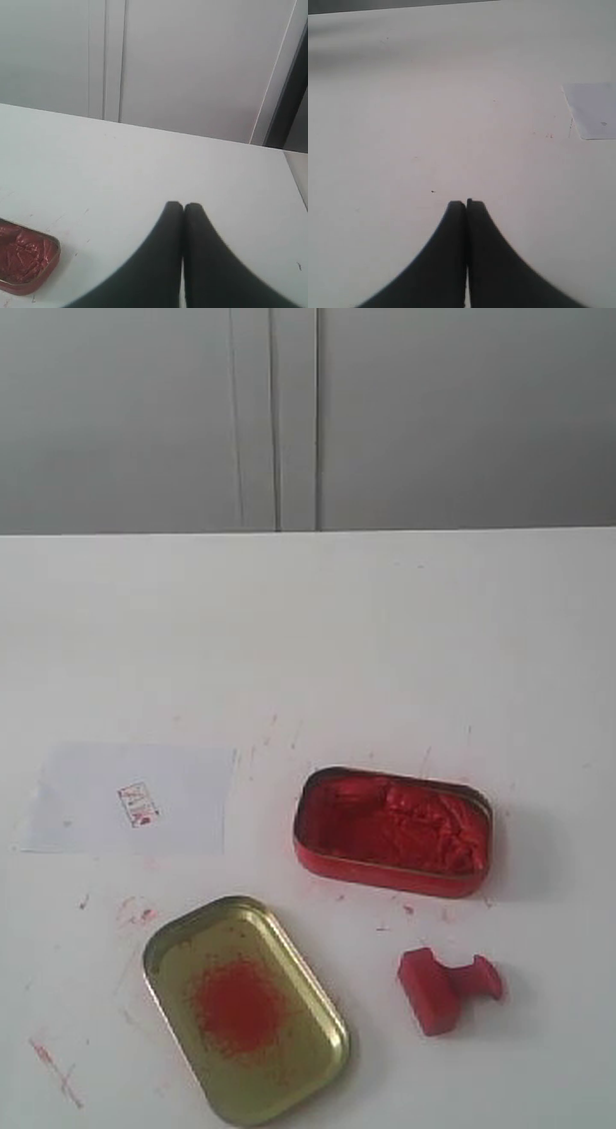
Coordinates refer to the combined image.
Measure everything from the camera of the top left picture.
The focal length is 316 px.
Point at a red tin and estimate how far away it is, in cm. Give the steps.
Location: (15, 253)
Opposite edges: (2, 289), (24, 227)
Apparent size = √((24 - 2)² + (289 - 227)²) = 66 px
Actual size ≈ 8.5 cm
Distance from the camera = focal length × actual size / apparent size = 316 × 8.5 / 66 = 40.7 cm
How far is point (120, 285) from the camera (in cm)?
6.3
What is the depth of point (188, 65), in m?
0.839
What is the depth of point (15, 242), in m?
0.453
